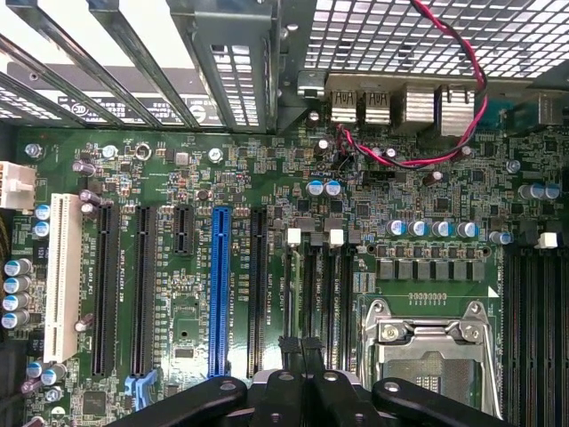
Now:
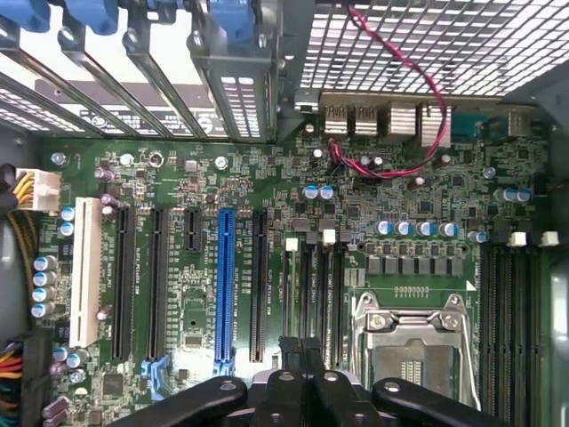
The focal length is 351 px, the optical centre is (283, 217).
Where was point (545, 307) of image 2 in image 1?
out of view
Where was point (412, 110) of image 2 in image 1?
[431, 95]
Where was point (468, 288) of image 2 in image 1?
[490, 295]
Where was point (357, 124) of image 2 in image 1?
[368, 111]
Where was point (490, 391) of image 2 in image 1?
[515, 410]
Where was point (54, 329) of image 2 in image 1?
[28, 341]
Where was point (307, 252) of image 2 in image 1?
[311, 254]
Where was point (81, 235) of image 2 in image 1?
[57, 235]
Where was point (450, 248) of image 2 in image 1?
[470, 250]
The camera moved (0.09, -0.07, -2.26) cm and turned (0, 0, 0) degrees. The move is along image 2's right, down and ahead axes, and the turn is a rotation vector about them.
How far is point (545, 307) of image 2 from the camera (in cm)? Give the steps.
Match in image 1: out of view, so can't triangulate
Depth ≈ 22.1 cm
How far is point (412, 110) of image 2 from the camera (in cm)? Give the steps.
Match in image 1: (431, 95)
Lens distortion: small
With the camera's turn undone = (431, 95) rotated by (0, 0, 0) degrees = (431, 95)
Shift in x = 431 − 412 = 19 px
Pixels from centre = 431 − 283 = 148 px
Depth = (focal length × move right − pixels from centre × move ahead) / shift = (351 × 0.09 − 148 × (-2.26)) / 19 = (31.59 − (-334.48)) / 19 = 366.07 / 19 = 19.3 cm
